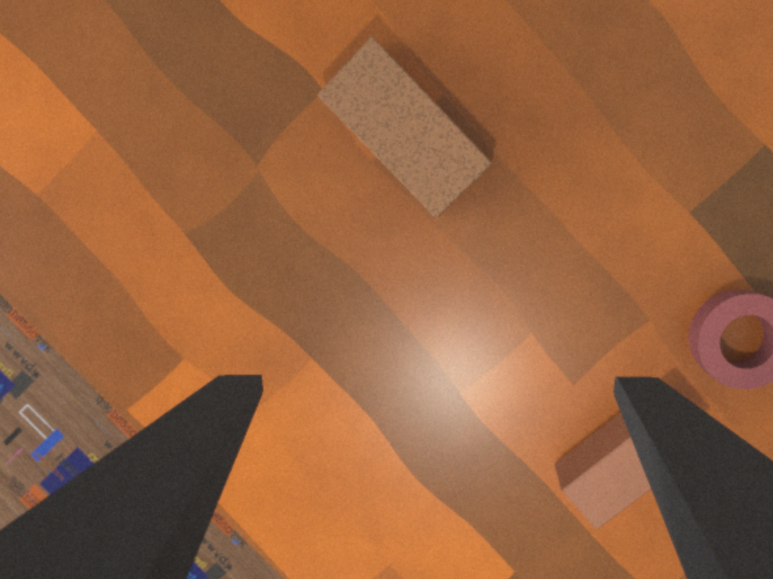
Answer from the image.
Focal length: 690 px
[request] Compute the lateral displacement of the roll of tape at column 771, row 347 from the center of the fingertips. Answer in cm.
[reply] 19.4cm right.
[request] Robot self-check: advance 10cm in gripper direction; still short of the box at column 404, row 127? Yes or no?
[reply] Yes.
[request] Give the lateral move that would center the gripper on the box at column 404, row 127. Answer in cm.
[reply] 2.0cm left.
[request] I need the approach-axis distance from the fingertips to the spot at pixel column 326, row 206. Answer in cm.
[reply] About 29.7cm.
